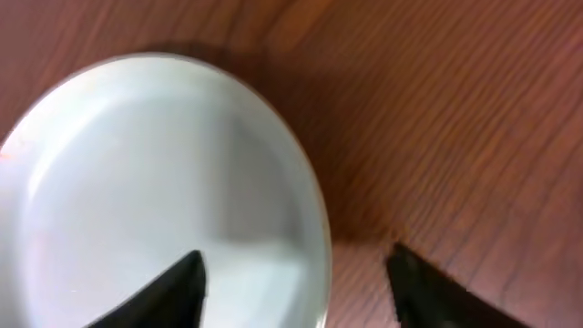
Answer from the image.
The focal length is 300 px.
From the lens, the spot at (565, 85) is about 13 cm away.
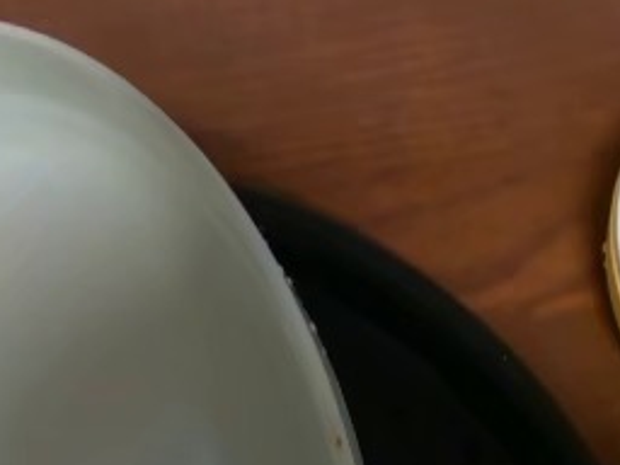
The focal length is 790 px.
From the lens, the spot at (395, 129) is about 32 cm away.
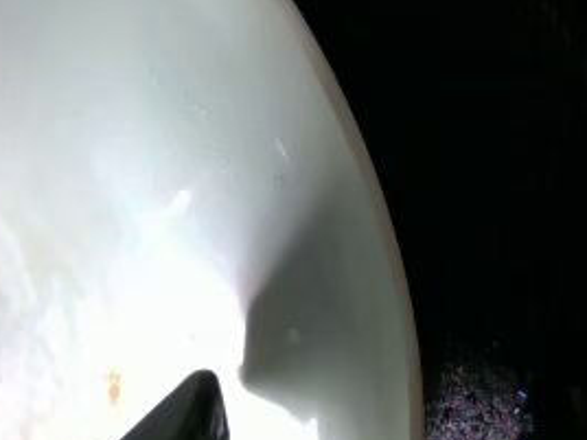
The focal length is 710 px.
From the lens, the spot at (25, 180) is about 11 cm away.
